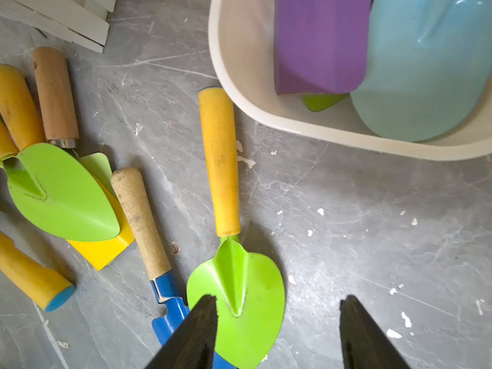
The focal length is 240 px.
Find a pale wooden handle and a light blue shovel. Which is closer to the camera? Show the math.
Pale wooden handle: pixel (126, 180), depth ~ 19.8 cm
Light blue shovel: pixel (438, 27), depth ~ 14.1 cm
Compare the depths: 14.1 < 19.8
Closer: light blue shovel
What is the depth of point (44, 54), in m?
0.211
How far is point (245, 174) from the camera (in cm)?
19.7
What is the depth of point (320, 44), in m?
0.142
